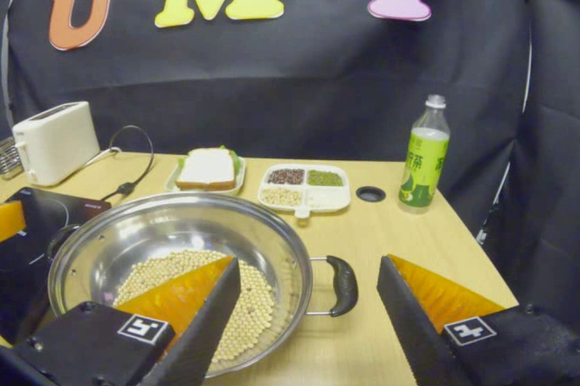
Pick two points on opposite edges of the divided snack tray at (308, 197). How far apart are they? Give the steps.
Real size ≈ 16.8 cm
Opposite edges: (258, 190), (350, 190)
Size in the image = 350 − 258 = 92 px
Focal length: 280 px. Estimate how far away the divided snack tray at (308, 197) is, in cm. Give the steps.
Depth = focal length × real size / size in the image = 280 × 16.8 / 92 = 51.1 cm
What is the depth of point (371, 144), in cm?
77.3
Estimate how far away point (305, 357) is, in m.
0.202
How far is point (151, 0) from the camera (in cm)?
55.9
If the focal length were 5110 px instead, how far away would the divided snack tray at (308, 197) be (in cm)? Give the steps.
Depth = focal length × real size / size in the image = 5110 × 16.8 / 92 = 933.1 cm
